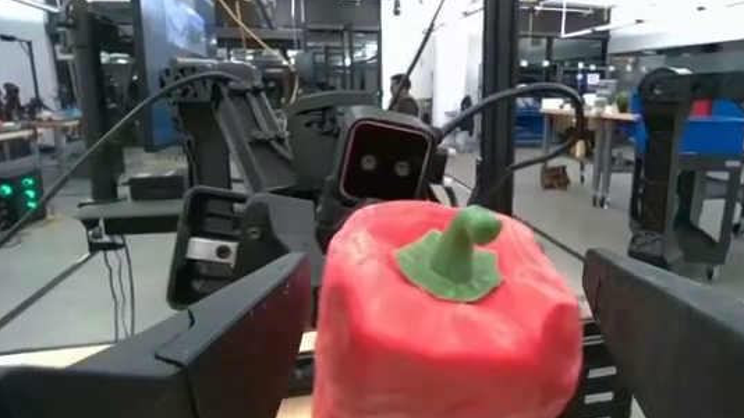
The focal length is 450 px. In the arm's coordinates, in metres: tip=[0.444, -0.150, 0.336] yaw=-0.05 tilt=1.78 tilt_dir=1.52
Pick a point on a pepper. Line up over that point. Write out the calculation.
Pepper: pixel (445, 318)
Going straight down, the gripper lands at: (445, 264)
Offset right in the picture ≈ -0.002 m
Offset up in the picture ≈ -0.017 m
Picture right, in the arm's axes = (cos(yaw), sin(yaw)) = (cos(-0.05), sin(-0.05)) = (0.999, -0.050)
Picture up, in the arm's axes = (-sin(yaw), cos(yaw)) = (0.050, 0.999)
Move = offset right * picture right + offset up * picture up = -0.002 * (0.999, -0.050) + (-0.017) * (0.050, 0.999) = (-0.003, -0.017) m
Goal = tip + move = (0.444, -0.150) + (-0.003, -0.017) = (0.441, -0.167) m
Length of the move = sqrt((-0.003)^2 + (-0.017)^2) = 0.017 m
Lined up already (within 0.02 m)? 0.017 < 0.02, so yes
